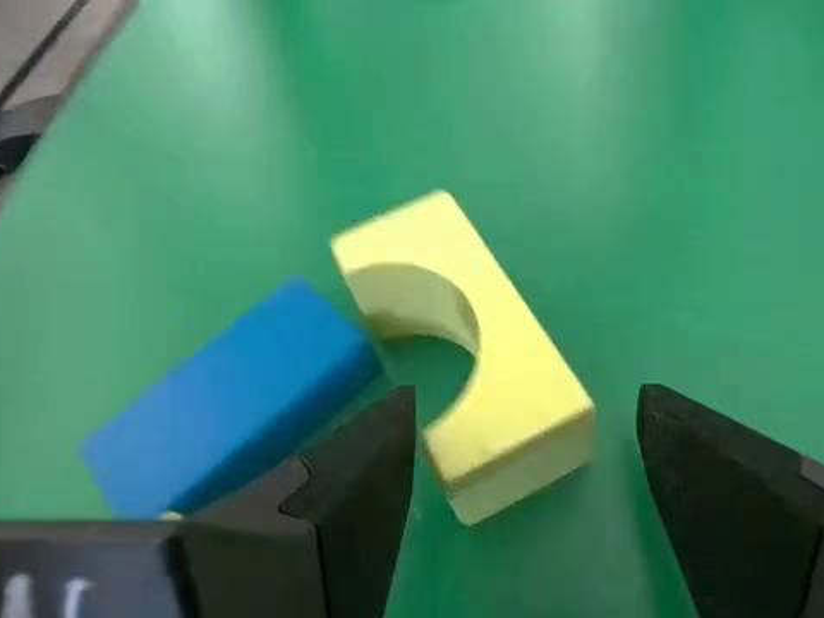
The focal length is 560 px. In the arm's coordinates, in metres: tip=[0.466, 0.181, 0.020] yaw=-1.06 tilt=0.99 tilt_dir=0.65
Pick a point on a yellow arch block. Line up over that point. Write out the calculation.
Yellow arch block: pixel (512, 366)
Going straight down, the gripper lands at: (524, 406)
Offset right in the image ~ -0.001 m
Offset up in the image ~ 0.003 m
Image right, in the arm's axes = (cos(yaw), sin(yaw)) = (cos(-1.06), sin(-1.06)) = (0.489, -0.872)
Image up, in the arm's axes = (-sin(yaw), cos(yaw)) = (0.872, 0.489)
Move = offset right * image right + offset up * image up = -0.001 * (0.489, -0.872) + 0.003 * (0.872, 0.489) = (0.002, 0.002) m
Goal = tip + move = (0.466, 0.181) + (0.002, 0.002) = (0.468, 0.183) m
Length of the move = sqrt(0.002**2 + 0.002**2) = 0.003 m
Already lined up (within 0.02 m)? 0.003 < 0.02, so yes
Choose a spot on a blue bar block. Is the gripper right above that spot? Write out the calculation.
Blue bar block: pixel (225, 399)
Going straight down, the gripper lands at: (524, 406)
Offset right in the image ~ -0.066 m
Offset up in the image ~ 0.007 m
Image right, in the arm's axes = (cos(yaw), sin(yaw)) = (cos(-1.06), sin(-1.06)) = (0.489, -0.872)
Image up, in the arm's axes = (-sin(yaw), cos(yaw)) = (0.872, 0.489)
Move = offset right * image right + offset up * image up = -0.066 * (0.489, -0.872) + 0.007 * (0.872, 0.489) = (-0.026, 0.061) m
Goal = tip + move = (0.466, 0.181) + (-0.026, 0.061) = (0.440, 0.242) m
Length of the move = sqrt((-0.026)**2 + 0.061**2) = 0.066 m
Lined up (within 0.02 m)? 0.066 >= 0.02, so no
